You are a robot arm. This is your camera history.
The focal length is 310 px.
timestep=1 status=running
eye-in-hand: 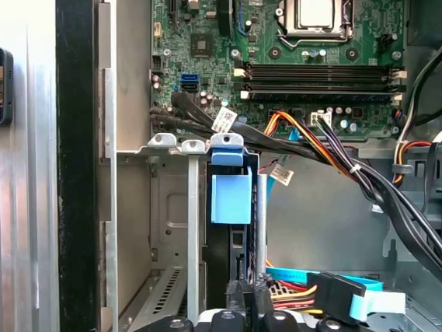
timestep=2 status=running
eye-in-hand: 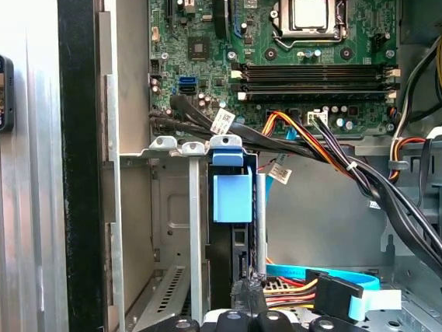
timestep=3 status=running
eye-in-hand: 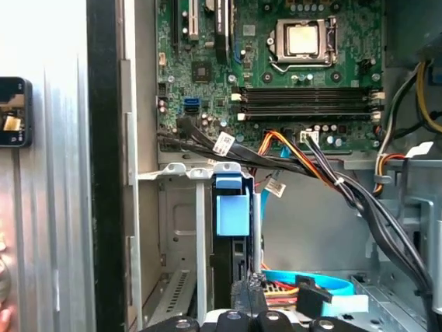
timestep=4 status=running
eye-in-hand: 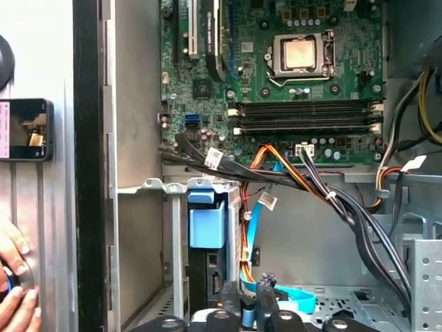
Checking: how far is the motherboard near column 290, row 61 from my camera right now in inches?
13.1 in

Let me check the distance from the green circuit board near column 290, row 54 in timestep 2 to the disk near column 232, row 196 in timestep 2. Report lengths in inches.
7.7 in

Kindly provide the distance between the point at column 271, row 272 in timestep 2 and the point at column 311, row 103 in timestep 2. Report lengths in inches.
6.7 in

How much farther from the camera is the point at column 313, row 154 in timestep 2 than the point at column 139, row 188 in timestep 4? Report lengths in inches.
1.5 in

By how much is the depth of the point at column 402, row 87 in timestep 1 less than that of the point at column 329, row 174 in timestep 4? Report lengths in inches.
2.3 in

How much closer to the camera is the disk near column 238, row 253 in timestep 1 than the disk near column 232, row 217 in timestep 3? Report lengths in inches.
1.2 in

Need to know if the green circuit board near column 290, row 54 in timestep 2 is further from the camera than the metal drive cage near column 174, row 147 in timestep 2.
Yes

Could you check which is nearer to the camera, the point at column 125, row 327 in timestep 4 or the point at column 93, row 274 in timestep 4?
The point at column 93, row 274 in timestep 4

